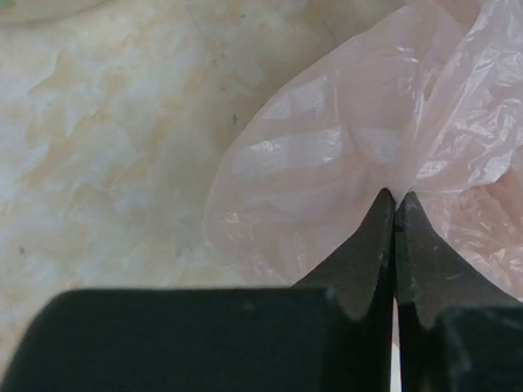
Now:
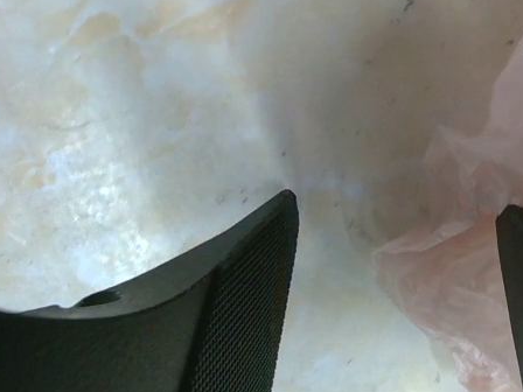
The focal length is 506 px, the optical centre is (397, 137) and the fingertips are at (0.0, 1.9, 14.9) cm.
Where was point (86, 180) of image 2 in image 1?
[101, 272]
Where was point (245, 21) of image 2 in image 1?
[158, 159]
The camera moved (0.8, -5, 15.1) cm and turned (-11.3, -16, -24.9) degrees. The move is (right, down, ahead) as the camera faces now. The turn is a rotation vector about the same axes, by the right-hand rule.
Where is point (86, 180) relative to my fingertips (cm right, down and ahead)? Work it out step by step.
Match in image 1: (101, 272)
Lens distortion: small
Corrected for the turn = (101, 272) rotated by (11.3, 16, 24.9) degrees = (262, 71)
Parallax in x = 262 - 86 = 176 px
Pixels from centre = 262 - 397 = -135 px
Depth = (focal length × move right - pixels from centre × move ahead) / parallax = (506 × 0.8 - (-135) × 15.1) / 176 = (404.8 - (-2038.5)) / 176 = 2443.3 / 176 = 13.9 cm
Right of the camera = (x - centre x) × depth / focal length = (86 - 397) × 13.9 / 506 = -8.5 cm
Down from the camera = (y - centre y) × depth / focal length = (180 - 137) × 13.9 / 506 = 1.2 cm
From the fingertips = (right, down, depth) - fingertips = (-8.5, 1.2, 13.9) - (0.0, 1.9, 14.9) = (-8.5, -0.7, -1.0) cm
Between the fingers? no
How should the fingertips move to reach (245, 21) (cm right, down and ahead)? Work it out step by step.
Match in image 1: (158, 159)
Lens distortion: small
Corrected for the turn = (158, 159) rotated by (11.3, 16, 24.9) degrees = (339, -5)
Parallax in x = 339 - 245 = 94 px
Pixels from centre = 339 - 397 = -58 px
Depth = (focal length × move right - pixels from centre × move ahead) / parallax = (506 × 0.8 - (-58) × 15.1) / 94 = (404.8 - (-875.8)) / 94 = 1280.6 / 94 = 13.6 cm
Right of the camera = (x - centre x) × depth / focal length = (245 - 397) × 13.6 / 506 = -4.1 cm
Down from the camera = (y - centre y) × depth / focal length = (21 - 137) × 13.6 / 506 = -3.1 cm
From the fingertips = (right, down, depth) - fingertips = (-4.1, -3.1, 13.6) - (0.0, 1.9, 14.9) = (-4.1, -5.0, -1.3) cm
Between the fingers? no
